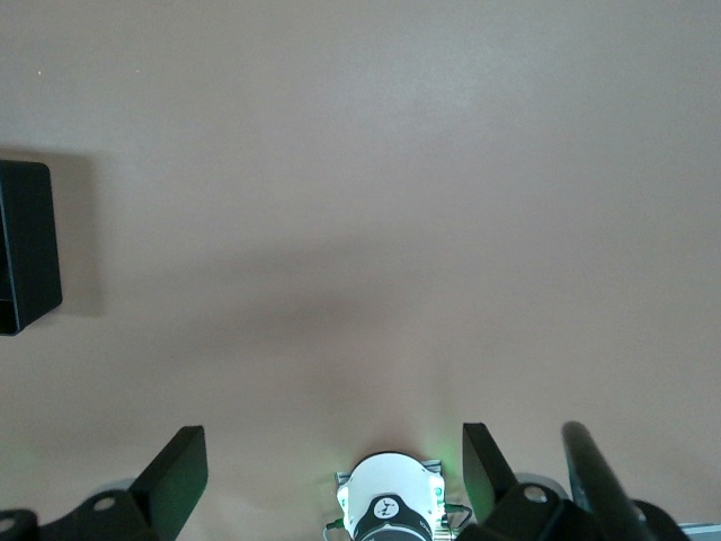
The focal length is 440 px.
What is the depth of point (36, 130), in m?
0.631
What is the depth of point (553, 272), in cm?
66.0
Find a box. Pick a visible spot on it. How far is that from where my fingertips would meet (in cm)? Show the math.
Where the fingertips would meet: at (334, 431), depth ≈ 16.4 cm
Box: at (24, 242), depth ≈ 59.5 cm
Ahead = object depth − fingertip depth = 59.5 − 16.4 = 43.1 cm
Right of the fingertips ≈ -45.6 cm
Down from the fingertips ≈ -10.0 cm
Distance = √(ahead² + right² + down²) = √(43.1² + (-45.6)² + (-10.0)²) = 63.5 cm
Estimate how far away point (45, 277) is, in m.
0.647
